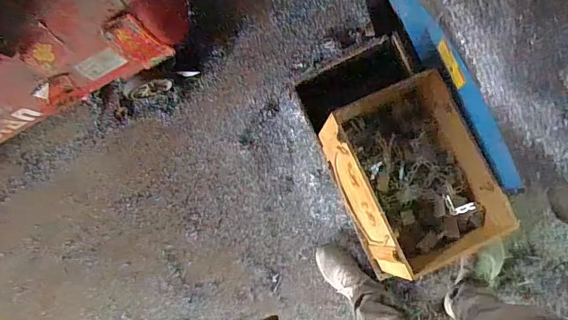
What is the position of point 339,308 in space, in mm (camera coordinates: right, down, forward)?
(177, 474, 1343)

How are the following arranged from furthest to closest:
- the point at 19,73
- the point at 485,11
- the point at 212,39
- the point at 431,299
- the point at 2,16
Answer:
1. the point at 212,39
2. the point at 431,299
3. the point at 19,73
4. the point at 2,16
5. the point at 485,11

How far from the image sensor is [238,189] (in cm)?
142.1

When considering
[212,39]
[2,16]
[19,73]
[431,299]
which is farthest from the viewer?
[212,39]

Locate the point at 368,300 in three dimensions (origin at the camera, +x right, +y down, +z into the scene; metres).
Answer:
(0.234, 0.388, 1.165)

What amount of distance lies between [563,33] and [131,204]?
133.0 centimetres

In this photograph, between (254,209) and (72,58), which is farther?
(254,209)

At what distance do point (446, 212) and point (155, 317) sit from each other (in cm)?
104.6

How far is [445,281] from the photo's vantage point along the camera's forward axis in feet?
4.215

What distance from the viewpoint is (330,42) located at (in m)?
1.391

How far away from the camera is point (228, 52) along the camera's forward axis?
1.434 meters

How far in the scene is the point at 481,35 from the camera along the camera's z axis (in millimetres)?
633

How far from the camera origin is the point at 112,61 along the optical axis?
113.3cm

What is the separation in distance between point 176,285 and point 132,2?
0.909m

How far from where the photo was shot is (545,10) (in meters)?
0.624

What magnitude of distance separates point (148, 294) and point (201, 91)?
0.727 m

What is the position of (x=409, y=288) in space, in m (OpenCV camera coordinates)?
(0.390, 0.399, 1.307)

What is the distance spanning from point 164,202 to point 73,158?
0.398m

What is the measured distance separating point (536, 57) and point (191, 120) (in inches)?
42.89

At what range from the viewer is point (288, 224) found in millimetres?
1381

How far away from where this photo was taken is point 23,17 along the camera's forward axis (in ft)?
3.105

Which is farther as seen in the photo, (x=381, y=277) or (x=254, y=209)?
(x=254, y=209)

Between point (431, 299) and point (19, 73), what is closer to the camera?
point (19, 73)
